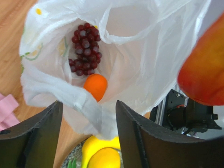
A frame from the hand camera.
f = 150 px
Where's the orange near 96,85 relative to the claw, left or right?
Right, no doubt.
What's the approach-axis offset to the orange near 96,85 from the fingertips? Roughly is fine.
The orange near 96,85 is 17 cm ahead.
